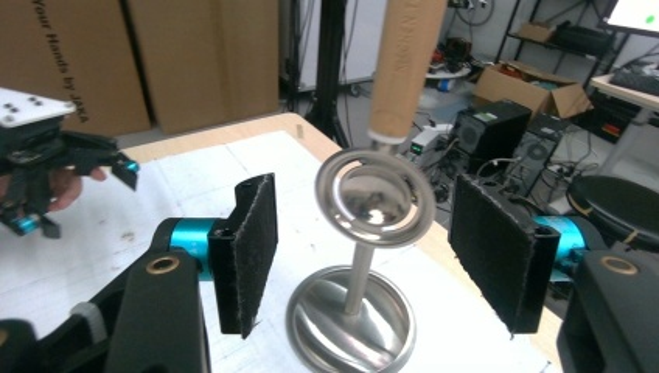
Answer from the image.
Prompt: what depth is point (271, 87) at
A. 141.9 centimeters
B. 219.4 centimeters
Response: B.

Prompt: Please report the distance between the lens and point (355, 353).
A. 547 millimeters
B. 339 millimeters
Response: B.

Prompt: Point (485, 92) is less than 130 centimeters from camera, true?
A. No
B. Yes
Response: A.

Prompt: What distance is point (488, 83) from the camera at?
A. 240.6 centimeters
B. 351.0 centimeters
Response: A.

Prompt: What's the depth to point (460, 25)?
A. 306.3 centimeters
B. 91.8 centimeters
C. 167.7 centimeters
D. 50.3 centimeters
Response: A.

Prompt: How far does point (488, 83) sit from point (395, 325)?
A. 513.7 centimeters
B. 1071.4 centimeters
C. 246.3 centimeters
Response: C.

